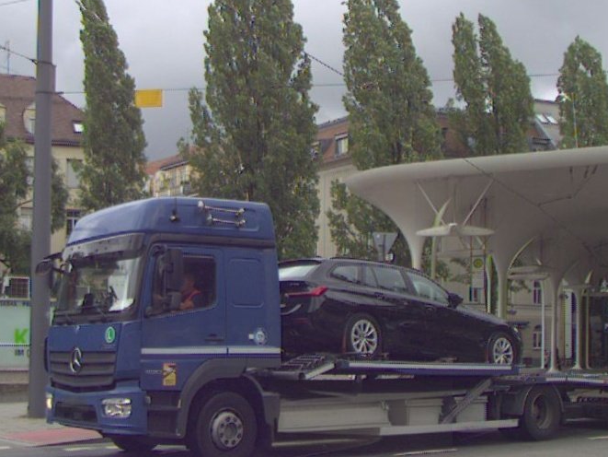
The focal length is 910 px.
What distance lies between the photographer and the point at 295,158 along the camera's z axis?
200ft

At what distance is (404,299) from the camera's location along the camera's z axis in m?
12.5

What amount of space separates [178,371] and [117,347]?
81 cm

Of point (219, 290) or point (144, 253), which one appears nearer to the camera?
point (219, 290)

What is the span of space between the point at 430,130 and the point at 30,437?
56856 millimetres

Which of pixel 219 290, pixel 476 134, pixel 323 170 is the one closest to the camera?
pixel 219 290

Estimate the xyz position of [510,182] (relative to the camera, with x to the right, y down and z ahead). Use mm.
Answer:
(7483, -1554, 34949)

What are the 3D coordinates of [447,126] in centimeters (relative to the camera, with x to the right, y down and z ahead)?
(1085, -743, 7332)

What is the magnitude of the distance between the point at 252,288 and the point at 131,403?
1.92 metres

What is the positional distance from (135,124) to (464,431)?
155ft

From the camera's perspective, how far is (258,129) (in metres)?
65.0

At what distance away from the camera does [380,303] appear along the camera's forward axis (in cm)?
1304

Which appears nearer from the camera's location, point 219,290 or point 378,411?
point 219,290

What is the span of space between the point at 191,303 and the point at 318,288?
2.60 meters

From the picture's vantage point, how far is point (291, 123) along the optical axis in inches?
2322

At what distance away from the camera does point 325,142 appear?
78.0m

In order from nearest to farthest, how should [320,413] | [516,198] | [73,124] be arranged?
[320,413] < [516,198] < [73,124]

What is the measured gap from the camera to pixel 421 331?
493 inches

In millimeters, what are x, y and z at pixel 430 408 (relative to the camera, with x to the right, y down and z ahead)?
(1716, 2395, 12682)

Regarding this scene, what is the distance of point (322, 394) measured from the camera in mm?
11553

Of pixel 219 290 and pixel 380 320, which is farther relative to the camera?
pixel 380 320

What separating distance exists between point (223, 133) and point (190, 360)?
49.4 meters

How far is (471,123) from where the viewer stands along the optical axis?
7074 centimetres
